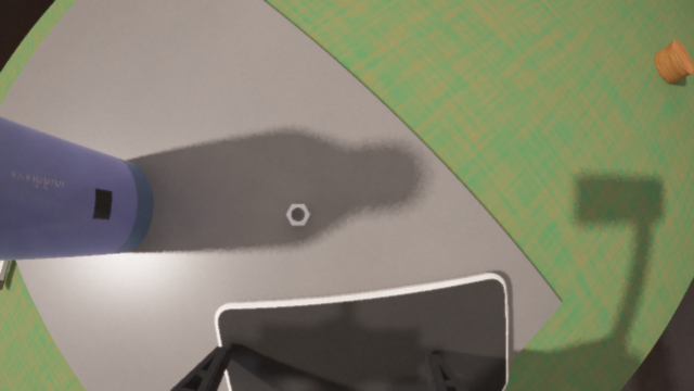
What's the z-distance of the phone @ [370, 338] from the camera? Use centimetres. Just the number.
13.4
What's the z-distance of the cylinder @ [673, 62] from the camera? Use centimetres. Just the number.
13.6
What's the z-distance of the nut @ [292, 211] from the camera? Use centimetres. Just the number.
14.5
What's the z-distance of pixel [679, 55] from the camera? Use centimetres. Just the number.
13.1
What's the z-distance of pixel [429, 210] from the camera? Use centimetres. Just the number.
14.8
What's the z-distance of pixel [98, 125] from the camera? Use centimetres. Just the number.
15.8
